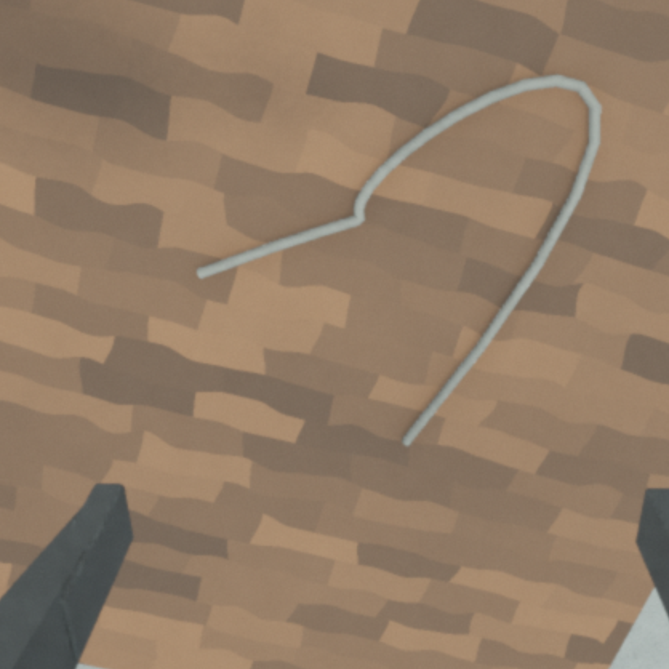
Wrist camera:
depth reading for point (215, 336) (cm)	45
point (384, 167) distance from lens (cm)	40
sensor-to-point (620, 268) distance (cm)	42
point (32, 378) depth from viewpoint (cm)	47
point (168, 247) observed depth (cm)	43
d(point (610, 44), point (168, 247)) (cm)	26
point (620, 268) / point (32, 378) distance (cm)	35
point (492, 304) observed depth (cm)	43
